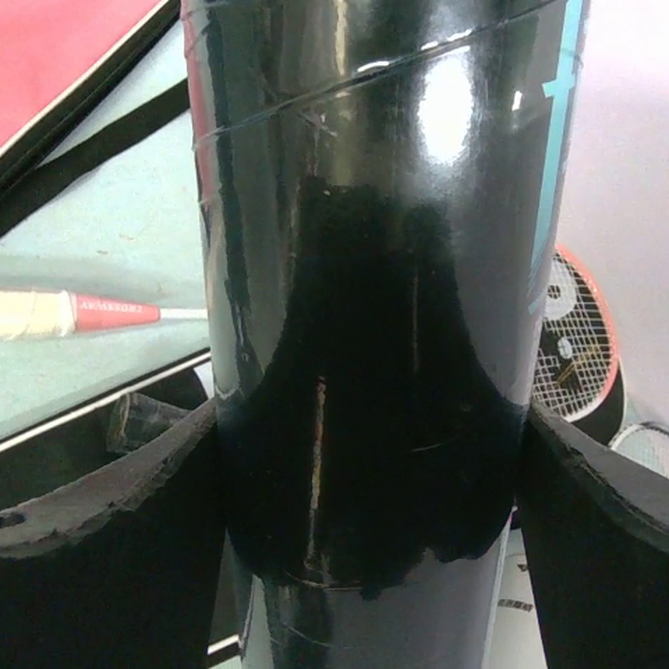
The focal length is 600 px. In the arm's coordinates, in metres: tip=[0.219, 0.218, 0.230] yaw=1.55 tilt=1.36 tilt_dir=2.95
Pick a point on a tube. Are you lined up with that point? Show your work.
Tube: pixel (381, 108)
Spot straight below the gripper: (372, 407)
Error right in the picture ≈ -0.049 m
Error up in the picture ≈ 0.014 m
Picture right, in the arm's axes = (cos(yaw), sin(yaw)) = (cos(1.55), sin(1.55)) = (0.021, 1.000)
Picture up, in the arm's axes = (-sin(yaw), cos(yaw)) = (-1.000, 0.021)
Move = error right × picture right + error up × picture up = -0.049 × (0.021, 1.000) + 0.014 × (-1.000, 0.021) = (-0.015, -0.049) m
New position = tip + move = (0.219, 0.218) + (-0.015, -0.049) = (0.204, 0.169) m
Length of the move = √((-0.015)² + (-0.049)²) = 0.051 m
Lined up (within 0.02 m)? 0.051 ≥ 0.02, so no
